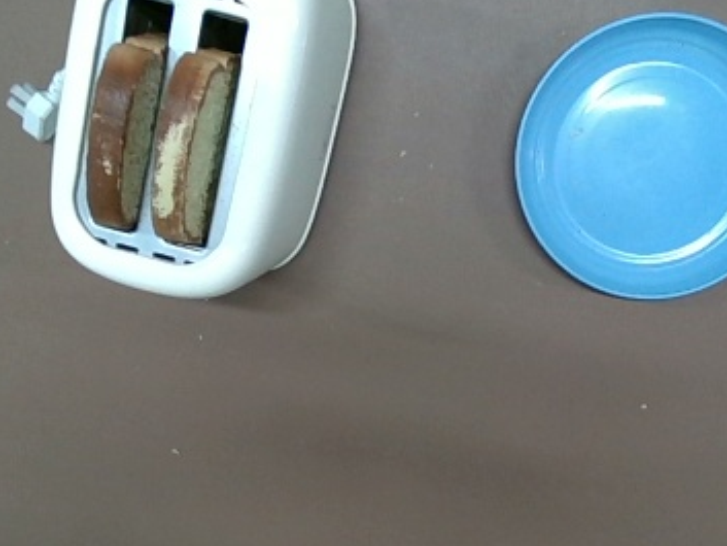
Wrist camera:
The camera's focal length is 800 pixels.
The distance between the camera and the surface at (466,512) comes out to twenty-five inches.
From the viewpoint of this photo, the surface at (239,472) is twenty-six inches away.
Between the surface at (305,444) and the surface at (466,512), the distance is six inches.
